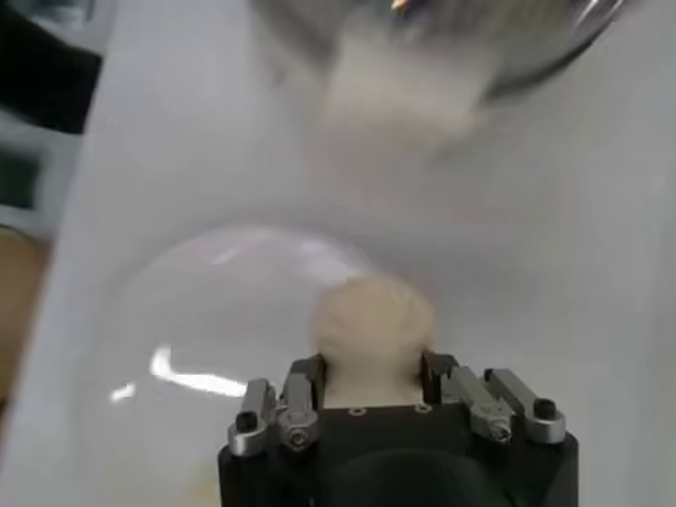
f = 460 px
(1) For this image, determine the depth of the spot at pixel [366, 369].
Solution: The camera is 0.225 meters from the spot at pixel [366, 369].
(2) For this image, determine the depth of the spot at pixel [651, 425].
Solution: The camera is 0.462 meters from the spot at pixel [651, 425].
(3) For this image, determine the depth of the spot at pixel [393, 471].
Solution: The camera is 0.131 meters from the spot at pixel [393, 471].
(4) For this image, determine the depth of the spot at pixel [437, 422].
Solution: The camera is 0.154 meters from the spot at pixel [437, 422].
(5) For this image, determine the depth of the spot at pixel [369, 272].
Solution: The camera is 0.426 meters from the spot at pixel [369, 272].
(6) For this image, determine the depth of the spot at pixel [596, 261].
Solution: The camera is 0.470 meters from the spot at pixel [596, 261].
